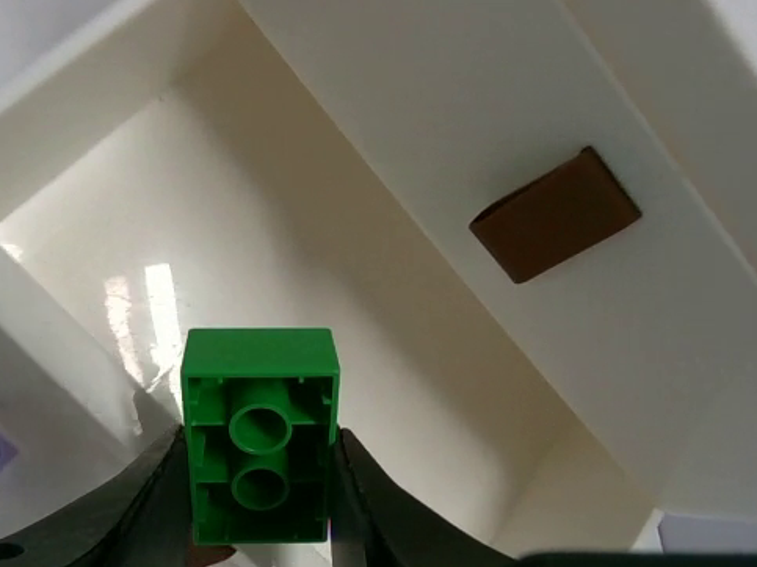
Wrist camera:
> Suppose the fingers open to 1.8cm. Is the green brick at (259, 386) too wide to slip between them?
yes
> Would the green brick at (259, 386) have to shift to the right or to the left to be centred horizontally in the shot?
right
